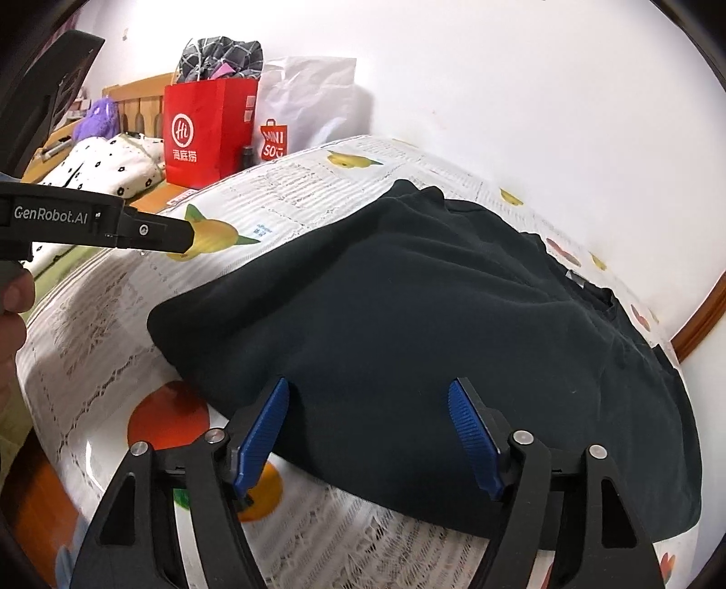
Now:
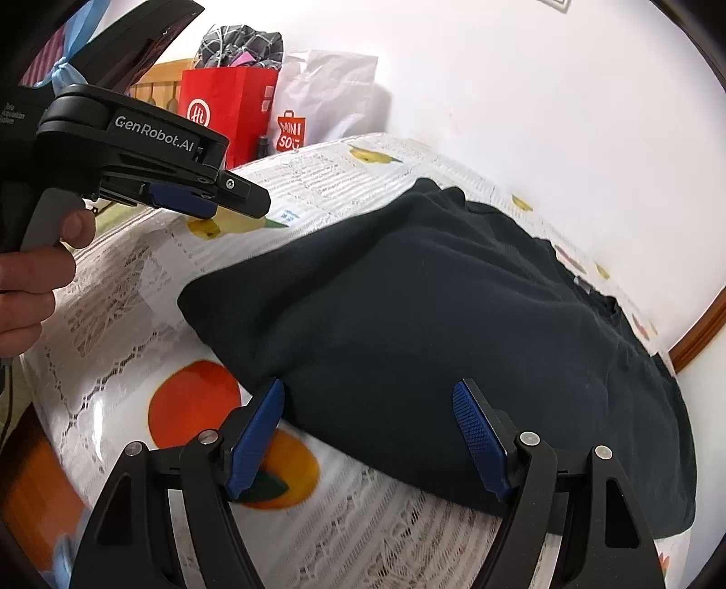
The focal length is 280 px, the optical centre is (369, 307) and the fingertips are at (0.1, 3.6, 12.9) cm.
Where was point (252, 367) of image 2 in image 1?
[226, 383]
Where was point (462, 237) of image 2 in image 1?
[439, 240]
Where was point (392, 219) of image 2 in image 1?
[358, 228]
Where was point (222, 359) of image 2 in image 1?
[192, 380]
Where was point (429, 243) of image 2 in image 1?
[399, 249]
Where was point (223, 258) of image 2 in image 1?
[195, 280]
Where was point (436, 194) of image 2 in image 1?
[411, 197]
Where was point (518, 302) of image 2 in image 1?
[496, 307]
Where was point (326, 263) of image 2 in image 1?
[286, 281]
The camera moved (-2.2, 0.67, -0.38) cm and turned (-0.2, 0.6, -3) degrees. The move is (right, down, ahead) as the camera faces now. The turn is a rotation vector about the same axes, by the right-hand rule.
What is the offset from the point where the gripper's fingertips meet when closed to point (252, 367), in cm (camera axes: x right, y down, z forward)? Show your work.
Match in image 1: (226, 383)
Lens distortion: too large to triangulate
Depth ≈ 11.6 cm
Right of the camera ≈ -5.2 cm
Down from the camera ≈ 2.7 cm
From the fingertips = (right, down, depth) - fingertips = (-5.2, 2.7, 11.6) - (0.1, 3.6, 12.9) = (-5.3, -0.9, -1.3) cm
Would the fingertips close on that exact spot? no
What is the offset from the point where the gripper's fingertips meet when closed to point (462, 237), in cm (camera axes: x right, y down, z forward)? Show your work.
Match in image 1: (439, 240)
Lens distortion: too large to triangulate
Depth ≈ 21.2 cm
Right of the camera ≈ 7.5 cm
Down from the camera ≈ -5.6 cm
From the fingertips = (right, down, depth) - fingertips = (7.5, -5.6, 21.2) - (0.1, 3.6, 12.9) = (7.4, -9.2, 8.3) cm
Would the fingertips close on that exact spot? no
